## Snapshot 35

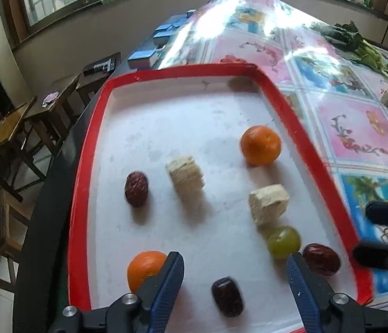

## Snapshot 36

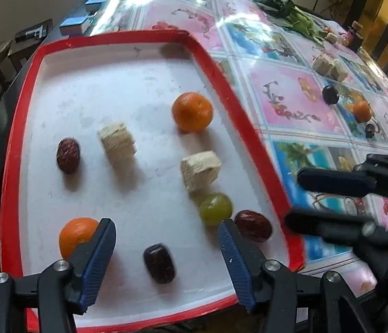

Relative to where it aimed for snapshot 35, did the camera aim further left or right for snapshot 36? right
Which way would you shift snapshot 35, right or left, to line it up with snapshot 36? left
